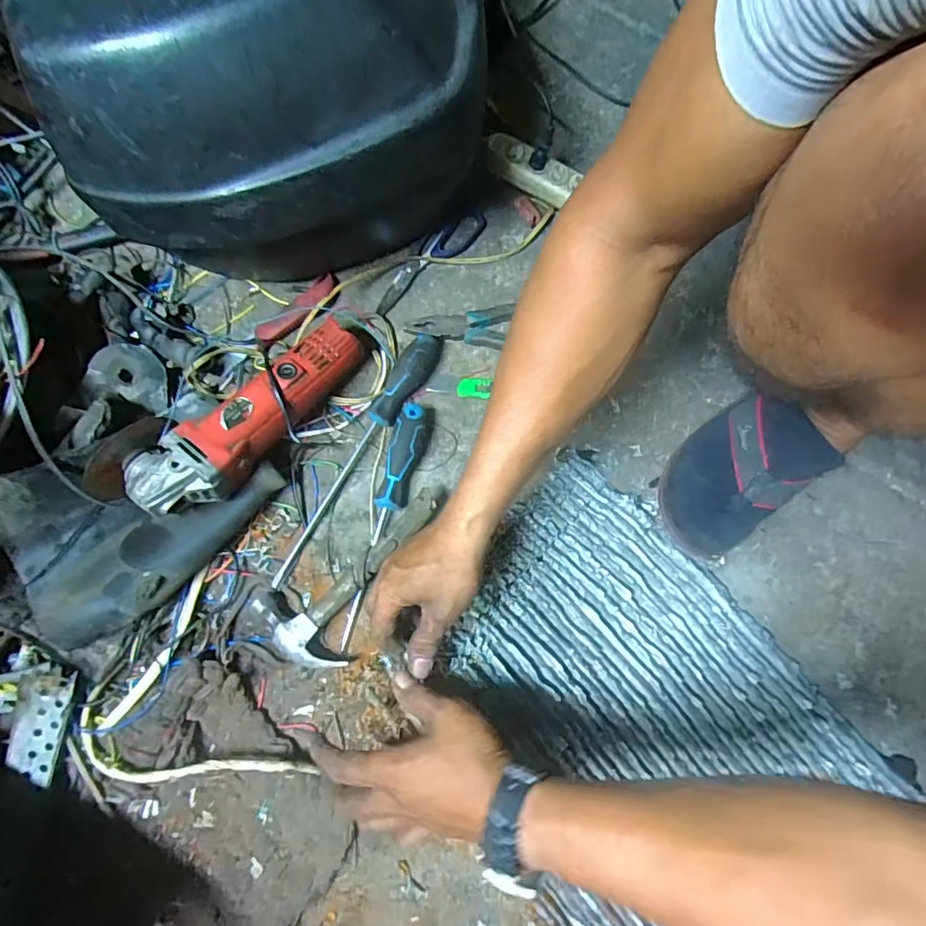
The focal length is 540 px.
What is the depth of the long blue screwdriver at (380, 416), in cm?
56.5
